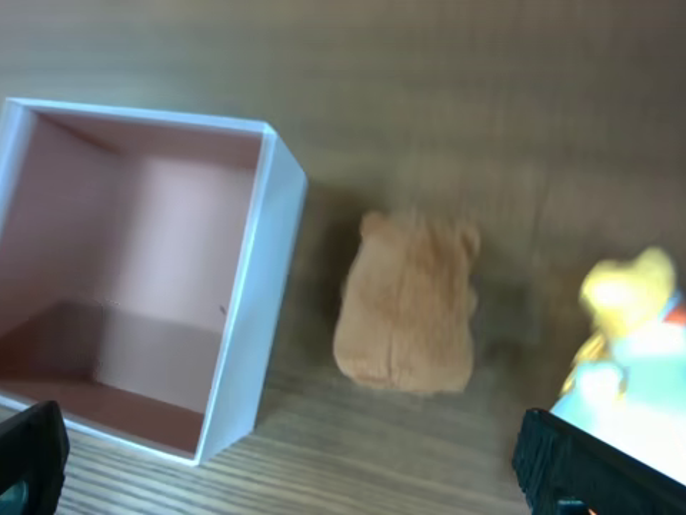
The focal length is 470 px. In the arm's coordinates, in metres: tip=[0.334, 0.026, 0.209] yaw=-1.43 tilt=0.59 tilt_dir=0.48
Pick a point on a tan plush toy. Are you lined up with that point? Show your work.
Tan plush toy: pixel (403, 336)
Where the gripper would land: (364, 357)
Error right in the image: about 0.021 m
Error up in the image: about 0.012 m
Image right, in the arm's axes = (cos(yaw), sin(yaw)) = (cos(-1.43), sin(-1.43)) = (0.140, -0.990)
Image up, in the arm's axes = (-sin(yaw), cos(yaw)) = (0.990, 0.140)
Move = error right * image right + error up * image up = 0.021 * (0.140, -0.990) + 0.012 * (0.990, 0.140) = (0.015, -0.019) m
Goal = tip + move = (0.334, 0.026) + (0.015, -0.019) = (0.349, 0.007) m
Length of the move = sqrt(0.015^2 + (-0.019)^2) = 0.024 m
Lined up (within 0.02 m)? 0.024 >= 0.02, so no
